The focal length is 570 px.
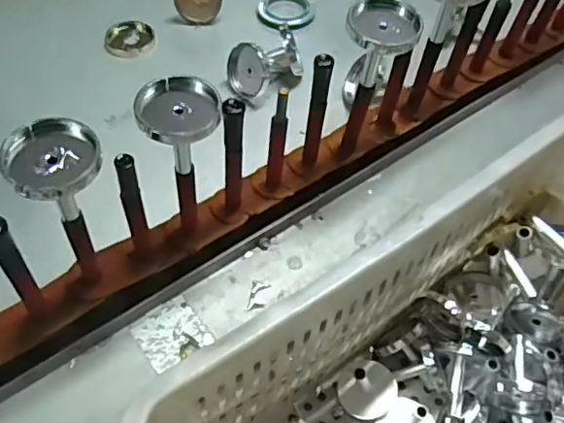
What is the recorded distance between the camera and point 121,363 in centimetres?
50.4

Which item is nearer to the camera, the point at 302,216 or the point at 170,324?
the point at 170,324

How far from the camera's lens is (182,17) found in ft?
2.54

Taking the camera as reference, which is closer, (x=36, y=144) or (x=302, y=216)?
(x=36, y=144)

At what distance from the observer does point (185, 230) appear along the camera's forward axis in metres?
0.55

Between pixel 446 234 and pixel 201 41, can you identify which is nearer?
pixel 446 234

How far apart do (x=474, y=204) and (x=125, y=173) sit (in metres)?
0.30

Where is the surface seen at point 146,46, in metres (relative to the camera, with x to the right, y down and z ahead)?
(-0.181, -0.220, 0.754)

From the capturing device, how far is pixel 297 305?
42.5 cm

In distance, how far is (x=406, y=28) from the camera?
504mm

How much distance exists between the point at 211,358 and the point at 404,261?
18.9cm

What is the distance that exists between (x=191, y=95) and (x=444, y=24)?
0.936 feet

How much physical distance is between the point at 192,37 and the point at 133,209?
37.6cm

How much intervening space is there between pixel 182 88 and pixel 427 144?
13.08 inches

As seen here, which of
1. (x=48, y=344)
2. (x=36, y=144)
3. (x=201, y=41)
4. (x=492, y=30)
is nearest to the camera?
(x=36, y=144)

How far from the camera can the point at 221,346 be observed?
401mm

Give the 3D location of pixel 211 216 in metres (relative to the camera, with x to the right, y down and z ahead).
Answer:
(-0.071, 0.005, 0.570)

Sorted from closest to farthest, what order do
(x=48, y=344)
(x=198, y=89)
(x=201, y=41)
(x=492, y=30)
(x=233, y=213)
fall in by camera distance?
(x=198, y=89) < (x=48, y=344) < (x=233, y=213) < (x=492, y=30) < (x=201, y=41)

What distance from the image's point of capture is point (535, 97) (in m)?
0.72

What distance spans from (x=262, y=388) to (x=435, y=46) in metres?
0.39

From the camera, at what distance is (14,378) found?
485mm

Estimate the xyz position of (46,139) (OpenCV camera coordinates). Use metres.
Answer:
(-0.162, -0.050, 0.385)

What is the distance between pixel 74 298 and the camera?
0.50 meters
